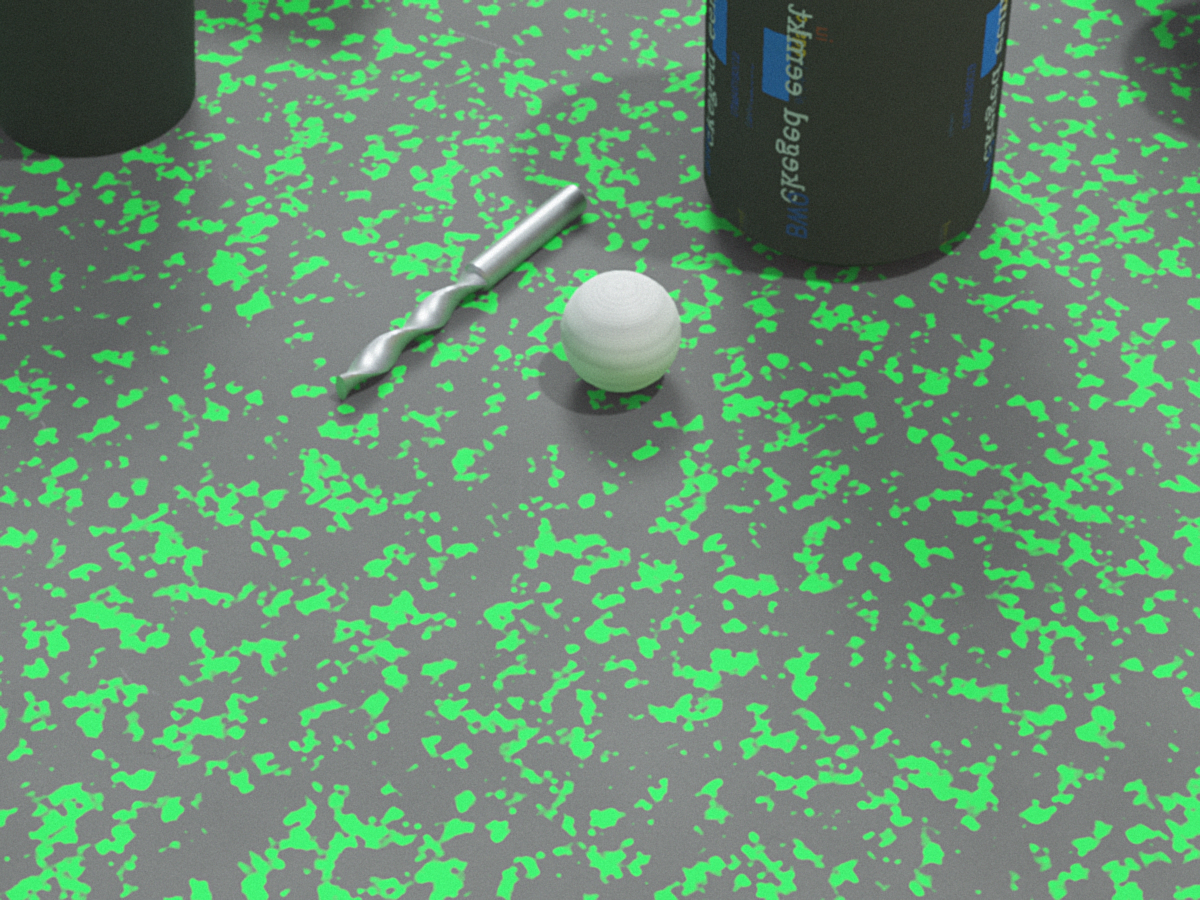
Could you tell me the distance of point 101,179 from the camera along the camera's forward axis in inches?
24.24

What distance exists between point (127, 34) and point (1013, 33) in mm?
217

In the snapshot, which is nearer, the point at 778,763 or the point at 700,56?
the point at 778,763

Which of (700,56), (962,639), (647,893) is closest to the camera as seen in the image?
(647,893)

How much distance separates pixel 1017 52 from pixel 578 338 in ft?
0.54

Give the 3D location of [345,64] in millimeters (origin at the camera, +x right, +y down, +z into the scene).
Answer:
(-63, -95, 646)

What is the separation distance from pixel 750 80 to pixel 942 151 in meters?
0.04

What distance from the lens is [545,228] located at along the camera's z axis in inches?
23.27

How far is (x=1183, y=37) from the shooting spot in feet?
2.13

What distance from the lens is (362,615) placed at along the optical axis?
516mm

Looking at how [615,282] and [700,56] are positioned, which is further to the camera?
[700,56]

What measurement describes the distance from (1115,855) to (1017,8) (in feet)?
0.86

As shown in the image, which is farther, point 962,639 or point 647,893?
point 962,639

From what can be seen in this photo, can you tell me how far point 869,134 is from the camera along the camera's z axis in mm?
555

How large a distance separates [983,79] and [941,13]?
2.8 cm

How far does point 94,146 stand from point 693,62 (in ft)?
0.48

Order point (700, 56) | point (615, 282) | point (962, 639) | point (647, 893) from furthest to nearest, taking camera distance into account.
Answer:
point (700, 56)
point (615, 282)
point (962, 639)
point (647, 893)

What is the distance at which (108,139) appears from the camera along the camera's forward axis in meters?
0.62

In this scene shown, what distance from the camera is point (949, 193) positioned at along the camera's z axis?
0.57 meters

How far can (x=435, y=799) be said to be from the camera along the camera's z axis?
0.48 metres

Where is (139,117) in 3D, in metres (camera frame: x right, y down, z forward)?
(-0.108, -0.078, 0.618)

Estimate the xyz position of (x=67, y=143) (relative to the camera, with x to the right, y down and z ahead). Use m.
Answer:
(-0.125, -0.072, 0.618)

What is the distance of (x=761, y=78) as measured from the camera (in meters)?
0.56
